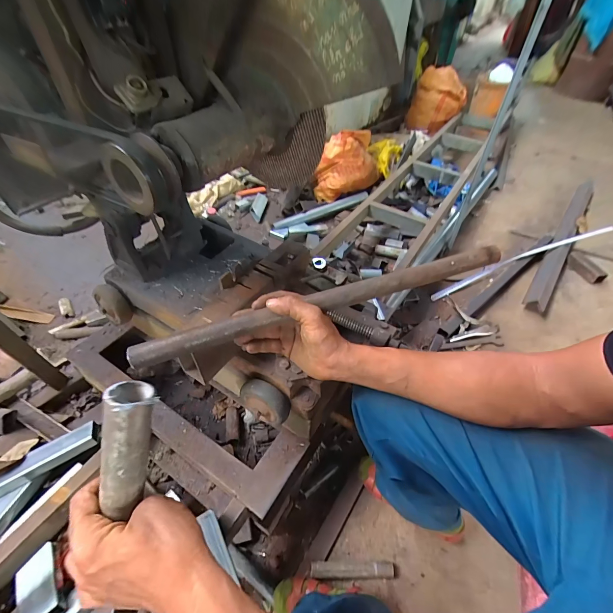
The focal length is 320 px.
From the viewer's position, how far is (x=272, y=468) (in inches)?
23.41

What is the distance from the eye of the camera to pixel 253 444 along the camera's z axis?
2.640 feet

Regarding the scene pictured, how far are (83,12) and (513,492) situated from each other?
0.739 metres

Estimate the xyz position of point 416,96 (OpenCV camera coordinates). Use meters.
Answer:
(0.777, -1.480, 2.233)

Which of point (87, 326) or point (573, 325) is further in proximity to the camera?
point (573, 325)

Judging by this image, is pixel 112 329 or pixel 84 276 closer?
pixel 112 329

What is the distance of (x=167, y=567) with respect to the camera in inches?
8.97

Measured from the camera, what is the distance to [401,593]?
63.7cm

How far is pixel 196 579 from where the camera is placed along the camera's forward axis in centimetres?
22.7

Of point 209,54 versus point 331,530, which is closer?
point 209,54

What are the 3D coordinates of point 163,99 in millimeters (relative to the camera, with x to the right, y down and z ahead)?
(-180, -260, 398)

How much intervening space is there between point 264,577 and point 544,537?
0.538 metres

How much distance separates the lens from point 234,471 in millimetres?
588

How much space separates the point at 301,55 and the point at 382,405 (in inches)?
18.17

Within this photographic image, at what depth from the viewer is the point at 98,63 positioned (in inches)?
15.62

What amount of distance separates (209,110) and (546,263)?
146.3 centimetres

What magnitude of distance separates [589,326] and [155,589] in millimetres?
1457

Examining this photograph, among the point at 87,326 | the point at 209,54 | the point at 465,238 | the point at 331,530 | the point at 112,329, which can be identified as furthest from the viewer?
the point at 465,238

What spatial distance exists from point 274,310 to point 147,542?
229 millimetres

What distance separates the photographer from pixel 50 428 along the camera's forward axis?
786 mm

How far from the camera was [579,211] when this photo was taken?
1655 millimetres

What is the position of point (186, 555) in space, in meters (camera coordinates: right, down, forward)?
(-0.088, 0.183, 0.234)

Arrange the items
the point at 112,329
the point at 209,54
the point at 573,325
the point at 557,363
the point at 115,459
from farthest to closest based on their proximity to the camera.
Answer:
the point at 573,325 > the point at 112,329 > the point at 209,54 > the point at 557,363 > the point at 115,459
